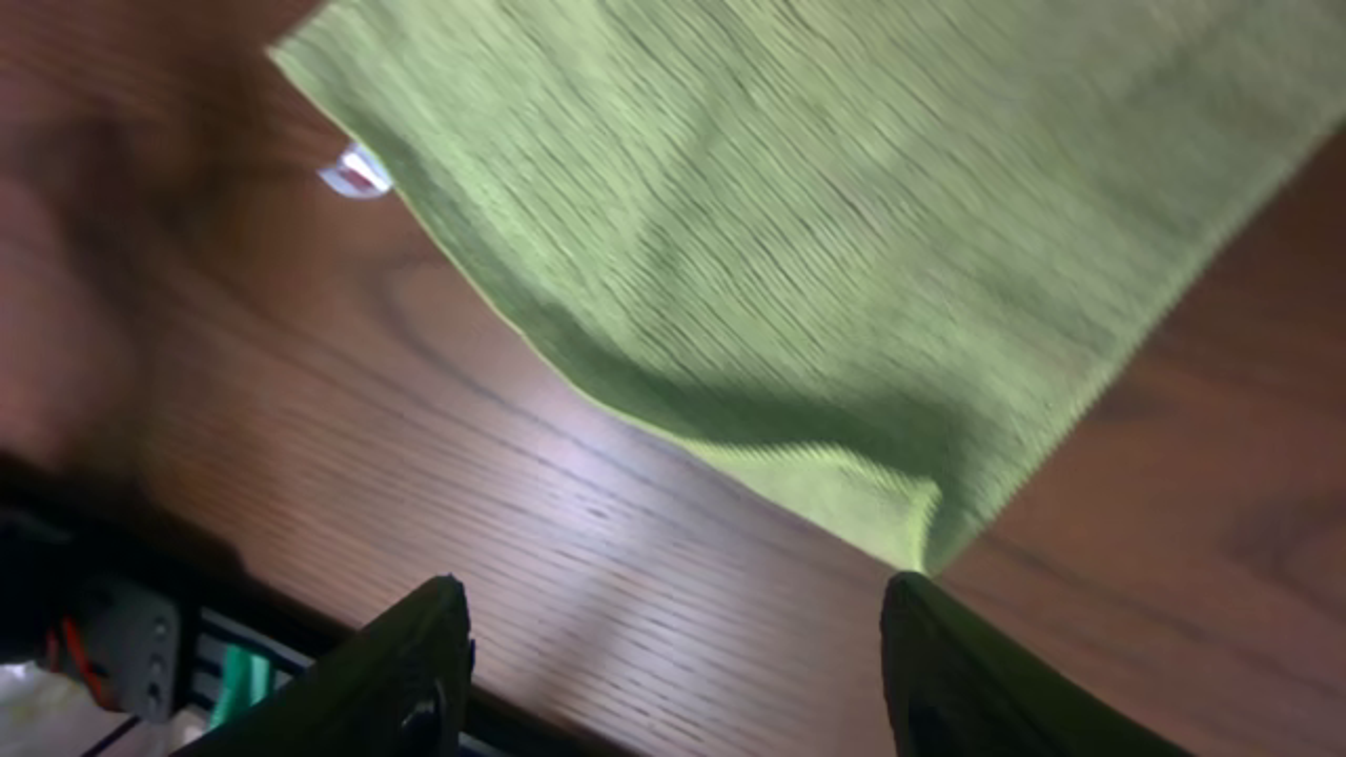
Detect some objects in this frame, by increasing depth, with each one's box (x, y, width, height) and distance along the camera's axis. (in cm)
- green cloth: [276, 0, 1070, 570], 23.2 cm
- green cloth: [208, 646, 65, 84], 30.7 cm

